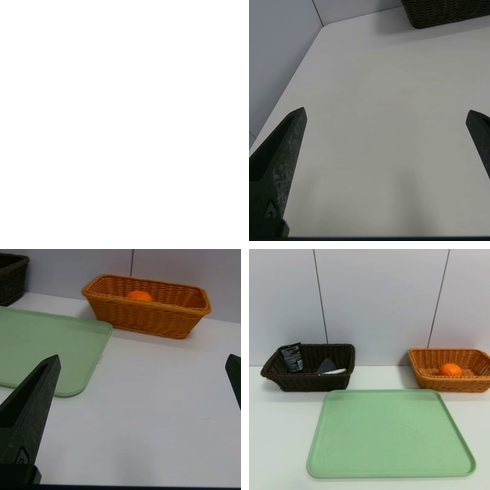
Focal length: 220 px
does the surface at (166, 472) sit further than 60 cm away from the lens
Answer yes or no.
no
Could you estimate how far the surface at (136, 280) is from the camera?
59.3 cm
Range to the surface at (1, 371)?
37.2 cm
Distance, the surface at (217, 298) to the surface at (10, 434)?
64.7 cm
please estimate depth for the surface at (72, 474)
24.4 cm
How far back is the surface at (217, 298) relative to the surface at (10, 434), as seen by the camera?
52.8 cm
